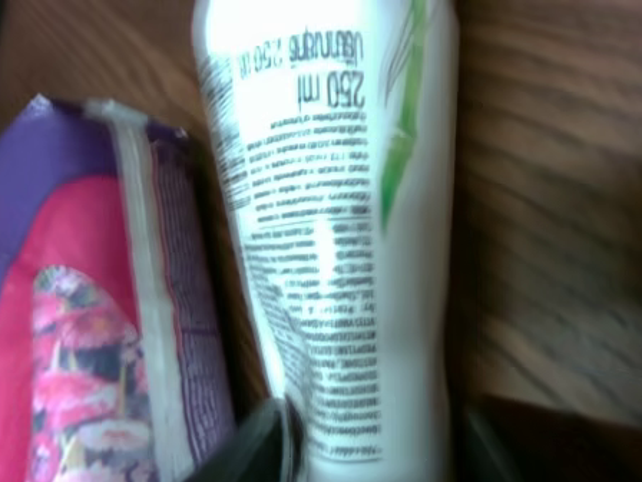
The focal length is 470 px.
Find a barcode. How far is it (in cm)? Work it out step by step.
Pixel: (215, 71)
Edge pixels: (213, 57), (238, 209)
Span in the image = √((238 − 213)² + (209 − 57)²) = 154 px
Physical span ≈ 2.6 cm
Distance from the camera = focal length × physical span / span in the image = 470 × 2.6 / 154 = 7.9 cm
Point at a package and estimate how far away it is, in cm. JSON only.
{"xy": [76, 415], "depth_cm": 9.6}
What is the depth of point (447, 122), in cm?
8.3
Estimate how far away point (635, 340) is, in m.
0.084
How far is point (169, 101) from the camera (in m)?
0.172
